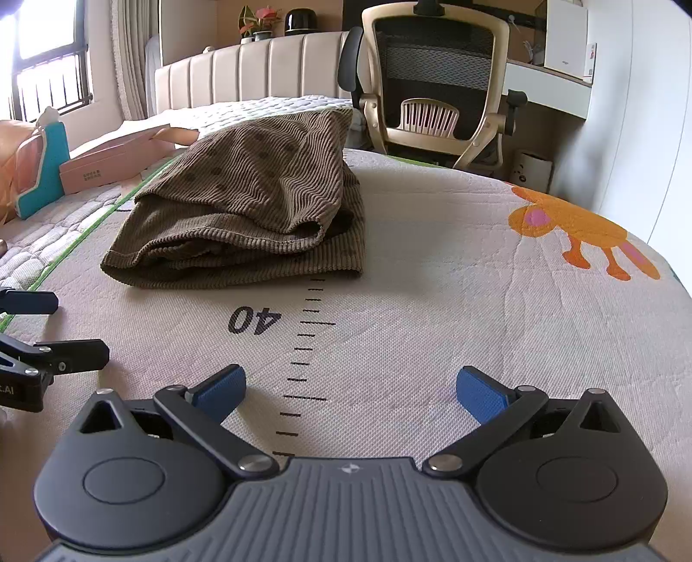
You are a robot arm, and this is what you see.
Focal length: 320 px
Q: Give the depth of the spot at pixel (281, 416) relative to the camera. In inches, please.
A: approx. 5.2 inches
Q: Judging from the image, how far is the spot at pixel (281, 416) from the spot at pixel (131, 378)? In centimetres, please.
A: approx. 7.8 centimetres
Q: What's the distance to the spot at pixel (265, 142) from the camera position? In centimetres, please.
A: approx. 22.4 centimetres
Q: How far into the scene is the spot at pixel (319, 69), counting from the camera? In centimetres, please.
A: approx. 121.2 centimetres
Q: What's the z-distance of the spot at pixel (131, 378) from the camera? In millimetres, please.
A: approx. 129 millimetres
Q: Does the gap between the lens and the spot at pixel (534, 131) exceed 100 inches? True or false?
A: false
